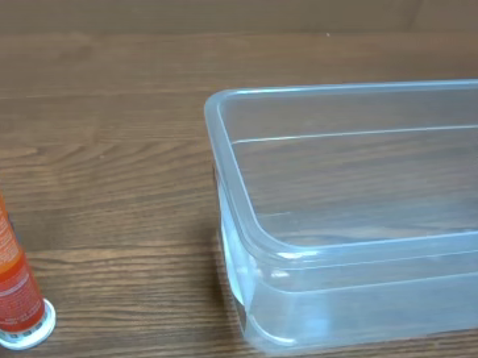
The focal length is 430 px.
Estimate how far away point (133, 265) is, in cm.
28.4
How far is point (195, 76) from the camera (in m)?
0.471
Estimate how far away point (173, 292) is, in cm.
27.0
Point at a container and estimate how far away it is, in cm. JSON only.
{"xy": [416, 223], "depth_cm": 32.5}
